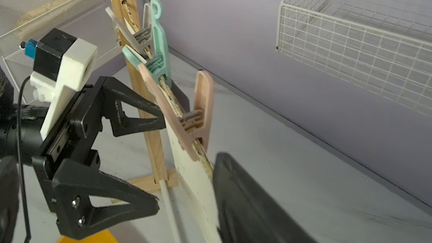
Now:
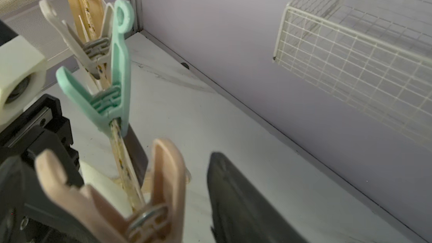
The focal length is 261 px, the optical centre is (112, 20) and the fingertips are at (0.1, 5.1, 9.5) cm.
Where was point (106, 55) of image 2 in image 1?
[149, 39]
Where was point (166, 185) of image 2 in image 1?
[202, 99]
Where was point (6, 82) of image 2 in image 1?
[84, 61]
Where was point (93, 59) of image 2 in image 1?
[140, 43]
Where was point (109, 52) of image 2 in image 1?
[150, 35]
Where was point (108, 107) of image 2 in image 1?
[156, 69]
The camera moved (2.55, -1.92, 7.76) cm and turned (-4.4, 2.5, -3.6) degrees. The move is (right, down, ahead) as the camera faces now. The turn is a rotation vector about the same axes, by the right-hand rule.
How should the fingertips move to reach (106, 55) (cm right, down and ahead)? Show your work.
Match in image 1: (149, 39)
Lens distortion: small
Corrected for the turn = (149, 39) rotated by (4.4, -2.5, 3.6) degrees = (137, 21)
Shift in y = 21 - 55 = -34 px
Pixels from centre = 21 - 20 = 1 px
Depth = (focal length × move down - pixels from centre × move ahead) / shift = (261 × (-1.92) - 1 × 7.76) / (-34) = (-501.12 - 7.76) / (-34) = -508.88 / (-34) = 15.0 cm
Right of the camera = (x - centre x) × depth / focal length = (106 - 112) × 15.0 / 261 = -0.3 cm
Down from the camera = (y - centre y) × depth / focal length = (55 - 20) × 15.0 / 261 = 2.0 cm
From the fingertips = (right, down, depth) - fingertips = (-0.3, 2.0, 15.0) - (0.1, 5.1, 9.5) = (-0.4, -3.1, 5.5) cm
Between the fingers? no
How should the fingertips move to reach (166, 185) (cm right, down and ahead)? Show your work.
Match in image 1: (202, 99)
Lens distortion: small
Corrected for the turn = (202, 99) rotated by (4.4, -2.5, 3.6) degrees = (183, 82)
Shift in y = 82 - 185 = -103 px
Pixels from centre = 82 - 20 = 62 px
Depth = (focal length × move down - pixels from centre × move ahead) / shift = (261 × (-1.92) - 62 × 7.76) / (-103) = (-501.12 - 481.12) / (-103) = -982.24 / (-103) = 9.5 cm
Right of the camera ≈ 2.0 cm
Down from the camera ≈ 5.6 cm
From the fingertips = (right, down, depth) - fingertips = (2.0, 5.6, 9.5) - (0.1, 5.1, 9.5) = (1.9, 0.5, 0.0) cm
Between the fingers? yes
